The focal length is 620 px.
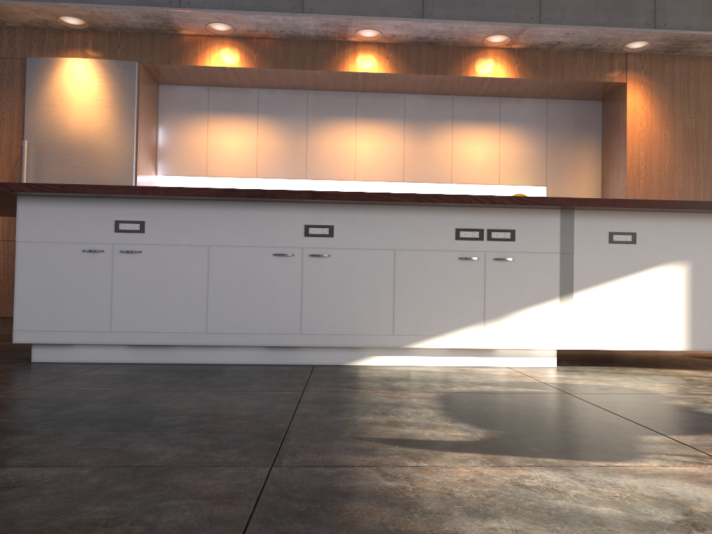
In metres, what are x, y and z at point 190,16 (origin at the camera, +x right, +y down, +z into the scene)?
(-1.61, -2.21, 5.16)

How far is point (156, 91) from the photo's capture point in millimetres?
5964

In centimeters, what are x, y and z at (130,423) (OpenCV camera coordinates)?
(-76, 43, 185)

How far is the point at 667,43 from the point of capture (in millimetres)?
5544

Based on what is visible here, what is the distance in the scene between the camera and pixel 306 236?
344cm

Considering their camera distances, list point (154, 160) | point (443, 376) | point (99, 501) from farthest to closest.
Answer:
point (154, 160)
point (443, 376)
point (99, 501)

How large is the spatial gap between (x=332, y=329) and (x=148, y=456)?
78.3 inches

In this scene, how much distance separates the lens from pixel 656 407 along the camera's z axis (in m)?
2.28

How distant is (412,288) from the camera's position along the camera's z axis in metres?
3.47

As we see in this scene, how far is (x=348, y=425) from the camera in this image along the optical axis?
1.87 m

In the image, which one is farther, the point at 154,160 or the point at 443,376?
the point at 154,160

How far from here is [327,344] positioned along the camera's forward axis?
3439 mm

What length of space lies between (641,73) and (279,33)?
3.36m

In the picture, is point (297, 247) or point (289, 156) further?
point (289, 156)

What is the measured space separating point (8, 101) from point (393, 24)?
135 inches

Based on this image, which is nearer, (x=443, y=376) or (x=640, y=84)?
(x=443, y=376)

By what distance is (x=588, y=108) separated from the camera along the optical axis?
20.7ft

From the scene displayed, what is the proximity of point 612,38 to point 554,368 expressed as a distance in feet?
11.4

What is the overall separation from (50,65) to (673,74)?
5656mm

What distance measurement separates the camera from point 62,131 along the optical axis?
5371 mm

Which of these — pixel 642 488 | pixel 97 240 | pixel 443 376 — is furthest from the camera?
pixel 97 240

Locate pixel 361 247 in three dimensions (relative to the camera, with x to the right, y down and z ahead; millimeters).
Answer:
(-118, -187, 3462)

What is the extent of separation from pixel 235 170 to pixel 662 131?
4093mm
